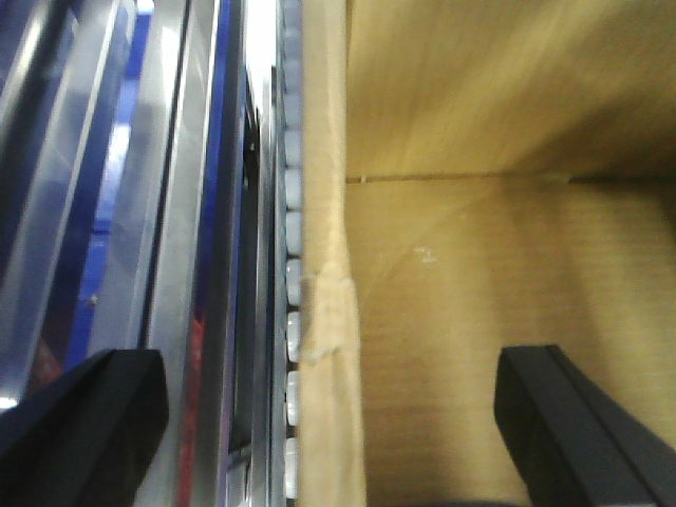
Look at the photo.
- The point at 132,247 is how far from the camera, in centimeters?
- 30.9 cm
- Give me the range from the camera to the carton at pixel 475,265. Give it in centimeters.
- 31.6 cm
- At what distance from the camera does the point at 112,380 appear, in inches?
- 3.9 in
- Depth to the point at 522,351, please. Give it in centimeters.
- 10.6 cm
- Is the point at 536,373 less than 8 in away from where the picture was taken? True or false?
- true
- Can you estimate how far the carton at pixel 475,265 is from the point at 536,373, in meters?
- 0.224 m
